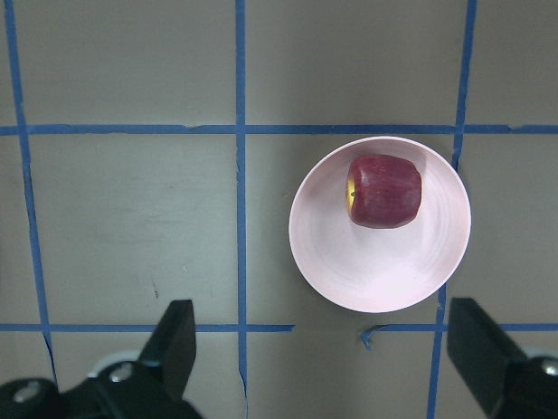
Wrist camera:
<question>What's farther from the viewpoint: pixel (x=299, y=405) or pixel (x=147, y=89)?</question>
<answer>Pixel (x=299, y=405)</answer>
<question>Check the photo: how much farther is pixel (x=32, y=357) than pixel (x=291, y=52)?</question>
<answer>83 millimeters</answer>
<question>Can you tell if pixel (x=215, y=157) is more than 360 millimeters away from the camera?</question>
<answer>Yes</answer>
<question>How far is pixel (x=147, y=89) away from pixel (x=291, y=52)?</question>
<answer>157 millimeters</answer>
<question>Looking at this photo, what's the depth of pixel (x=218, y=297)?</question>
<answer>504 millimeters</answer>
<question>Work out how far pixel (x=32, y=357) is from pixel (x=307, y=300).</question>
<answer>346 millimeters</answer>
